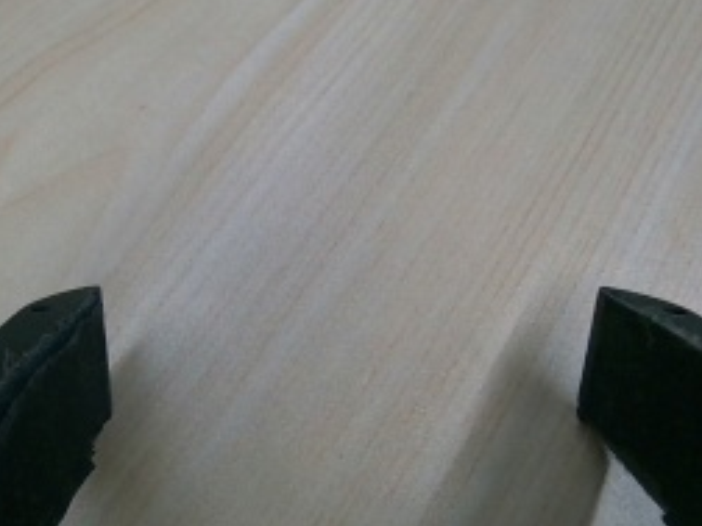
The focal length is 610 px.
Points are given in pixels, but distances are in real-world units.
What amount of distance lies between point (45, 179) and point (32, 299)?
2.6 cm

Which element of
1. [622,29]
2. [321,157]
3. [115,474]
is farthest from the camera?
[622,29]

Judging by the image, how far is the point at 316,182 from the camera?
122mm

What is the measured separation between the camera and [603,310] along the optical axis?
0.089 metres

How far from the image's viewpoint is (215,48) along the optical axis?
0.134 meters

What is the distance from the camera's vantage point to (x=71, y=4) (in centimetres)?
13.7

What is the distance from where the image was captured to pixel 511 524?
9.8cm

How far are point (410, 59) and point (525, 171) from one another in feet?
0.118

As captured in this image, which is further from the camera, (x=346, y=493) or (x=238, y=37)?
(x=238, y=37)

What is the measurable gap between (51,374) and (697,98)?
0.458 feet

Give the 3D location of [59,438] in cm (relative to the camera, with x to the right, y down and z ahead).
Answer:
(-3.6, 2.2, 7.1)

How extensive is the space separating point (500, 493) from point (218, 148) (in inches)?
3.28

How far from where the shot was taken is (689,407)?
2.97 inches

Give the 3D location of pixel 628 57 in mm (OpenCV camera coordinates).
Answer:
(61, -46, 143)

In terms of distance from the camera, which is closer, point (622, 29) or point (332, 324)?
point (332, 324)

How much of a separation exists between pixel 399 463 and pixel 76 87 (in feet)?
0.333

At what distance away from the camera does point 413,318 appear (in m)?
0.111

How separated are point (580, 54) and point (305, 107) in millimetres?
64

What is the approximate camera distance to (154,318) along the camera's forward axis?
0.107 metres

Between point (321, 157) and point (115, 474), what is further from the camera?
point (321, 157)

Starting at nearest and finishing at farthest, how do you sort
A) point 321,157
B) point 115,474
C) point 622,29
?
1. point 115,474
2. point 321,157
3. point 622,29

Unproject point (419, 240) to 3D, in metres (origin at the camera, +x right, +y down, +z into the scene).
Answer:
(0.013, -0.004, 0.118)

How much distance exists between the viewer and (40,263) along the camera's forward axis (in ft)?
0.357
